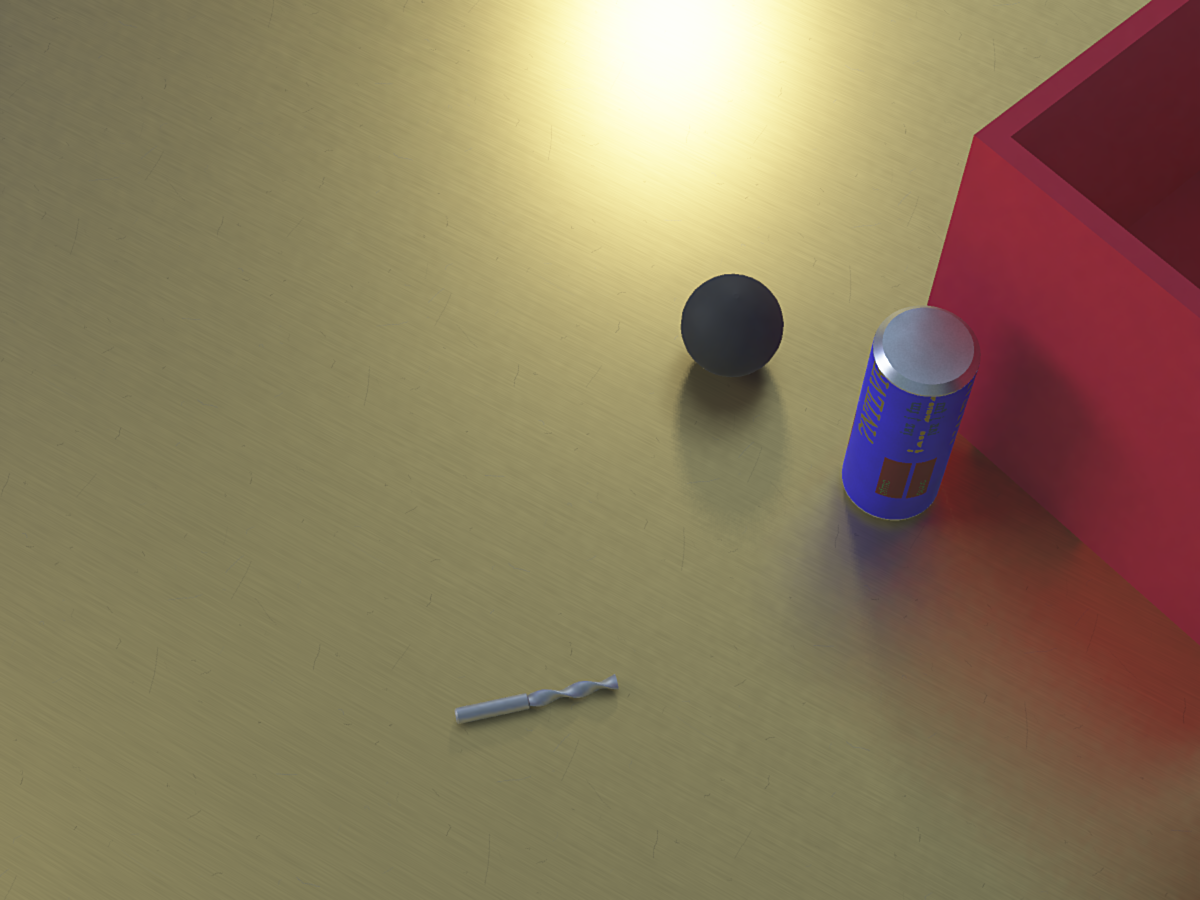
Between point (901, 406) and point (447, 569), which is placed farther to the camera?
point (447, 569)

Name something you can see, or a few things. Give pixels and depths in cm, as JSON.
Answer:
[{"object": "ball", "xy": [732, 325], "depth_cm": 115.3}]

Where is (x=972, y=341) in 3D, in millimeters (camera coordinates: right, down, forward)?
(183, -53, 1053)

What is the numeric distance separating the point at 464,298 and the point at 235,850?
1.130ft

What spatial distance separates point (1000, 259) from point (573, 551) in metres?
0.271

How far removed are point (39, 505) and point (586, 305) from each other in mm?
321

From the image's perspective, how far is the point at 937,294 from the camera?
111.6 cm

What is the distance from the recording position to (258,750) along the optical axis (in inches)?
42.43

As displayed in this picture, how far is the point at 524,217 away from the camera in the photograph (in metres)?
1.250

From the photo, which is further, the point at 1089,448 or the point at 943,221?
the point at 943,221

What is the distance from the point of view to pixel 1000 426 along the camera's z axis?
1.145 m

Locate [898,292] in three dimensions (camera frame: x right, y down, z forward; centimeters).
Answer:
(17.1, -9.0, 123.0)

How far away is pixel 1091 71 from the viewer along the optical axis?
103.0 centimetres

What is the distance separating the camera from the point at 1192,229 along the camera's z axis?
1.254m

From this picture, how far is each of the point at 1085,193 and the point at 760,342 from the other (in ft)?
0.627

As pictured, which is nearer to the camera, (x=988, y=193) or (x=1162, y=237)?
(x=988, y=193)

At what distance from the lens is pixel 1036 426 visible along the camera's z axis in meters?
1.118

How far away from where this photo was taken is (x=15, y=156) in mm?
1263
